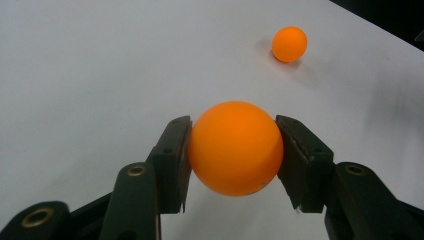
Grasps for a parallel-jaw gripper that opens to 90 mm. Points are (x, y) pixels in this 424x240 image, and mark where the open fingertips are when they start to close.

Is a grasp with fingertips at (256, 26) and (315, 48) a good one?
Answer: No

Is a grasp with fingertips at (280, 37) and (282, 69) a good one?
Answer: Yes

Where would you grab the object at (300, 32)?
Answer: [[260, 35], [308, 72]]

